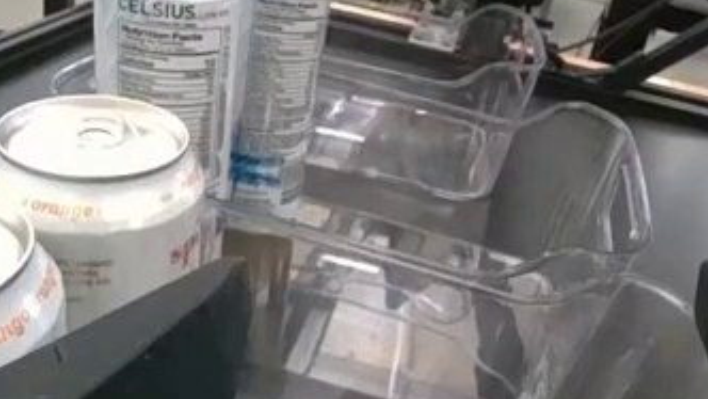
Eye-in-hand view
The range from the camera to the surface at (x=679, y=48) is 74.7 centimetres.
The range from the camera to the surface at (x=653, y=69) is 75.6 centimetres.
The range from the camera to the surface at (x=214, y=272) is 9.9 centimetres.
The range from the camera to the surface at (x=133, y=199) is 20.0 centimetres.
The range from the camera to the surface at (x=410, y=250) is 39.7 centimetres.
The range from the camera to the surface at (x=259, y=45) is 33.8 centimetres.
